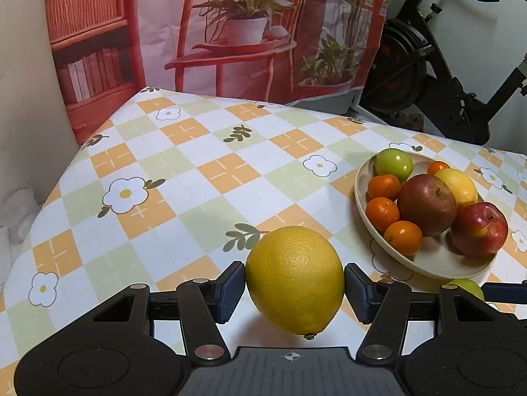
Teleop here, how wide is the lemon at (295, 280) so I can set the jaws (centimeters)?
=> Roughly 5.4 centimeters
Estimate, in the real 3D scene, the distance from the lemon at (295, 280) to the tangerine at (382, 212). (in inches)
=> Roughly 6.9 inches
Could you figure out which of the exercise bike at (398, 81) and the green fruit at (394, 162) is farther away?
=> The exercise bike
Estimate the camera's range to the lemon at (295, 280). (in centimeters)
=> Roughly 13.0 centimeters
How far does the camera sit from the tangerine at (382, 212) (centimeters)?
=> Roughly 27.9 centimeters
